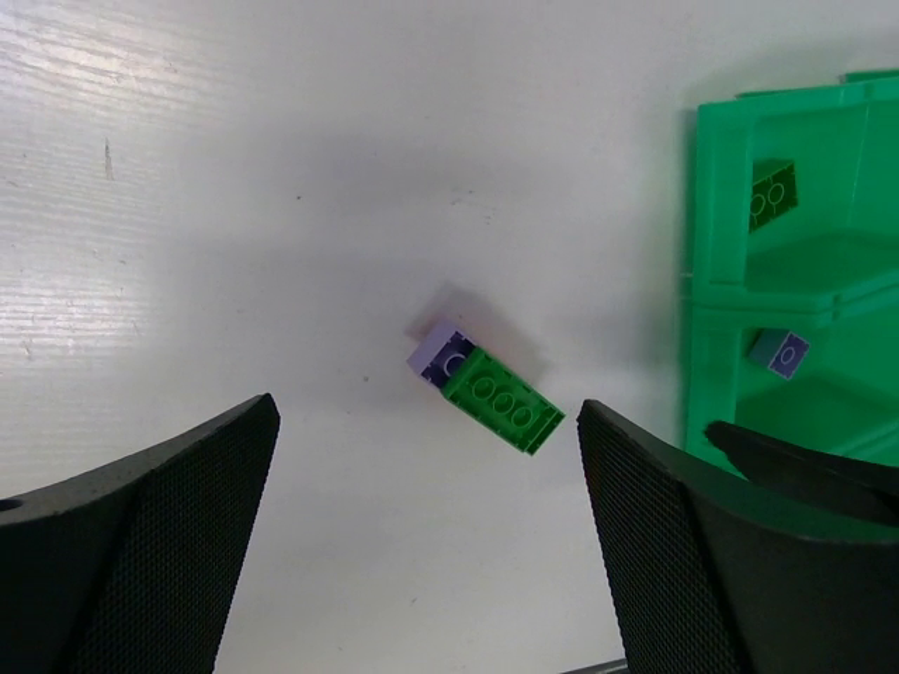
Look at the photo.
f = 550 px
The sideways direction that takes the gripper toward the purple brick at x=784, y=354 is right.
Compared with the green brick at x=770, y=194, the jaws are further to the left in the image.
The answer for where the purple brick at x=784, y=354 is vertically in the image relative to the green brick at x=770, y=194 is down.
